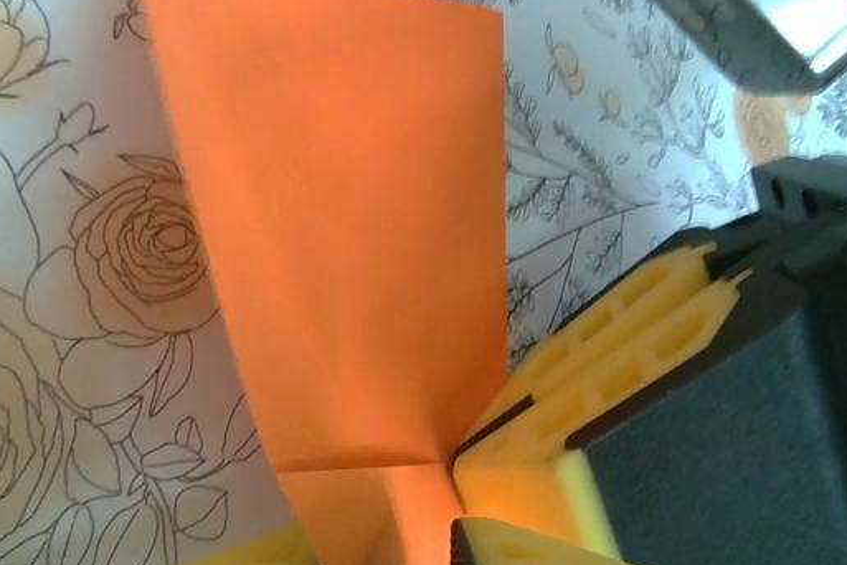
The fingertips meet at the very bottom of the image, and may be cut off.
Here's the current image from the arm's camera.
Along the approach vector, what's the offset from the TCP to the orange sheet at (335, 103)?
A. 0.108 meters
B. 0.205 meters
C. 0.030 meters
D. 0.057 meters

D

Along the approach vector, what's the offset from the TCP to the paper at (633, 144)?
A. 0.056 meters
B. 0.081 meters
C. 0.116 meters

C

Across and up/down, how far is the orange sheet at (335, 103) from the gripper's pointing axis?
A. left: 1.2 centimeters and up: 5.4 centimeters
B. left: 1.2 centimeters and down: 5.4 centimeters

A

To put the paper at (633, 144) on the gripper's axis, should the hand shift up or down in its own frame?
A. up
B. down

A

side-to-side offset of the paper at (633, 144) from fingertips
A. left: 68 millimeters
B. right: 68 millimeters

B

